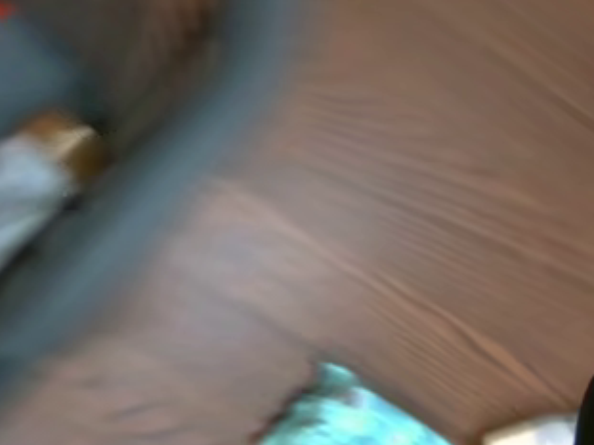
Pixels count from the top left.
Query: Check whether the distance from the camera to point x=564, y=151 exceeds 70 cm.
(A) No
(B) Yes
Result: (A)
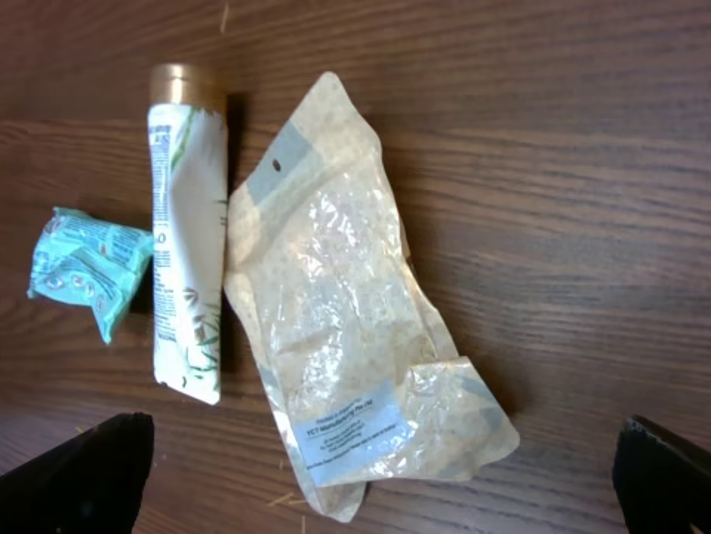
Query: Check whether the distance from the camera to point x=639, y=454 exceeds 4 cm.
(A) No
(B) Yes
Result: (B)
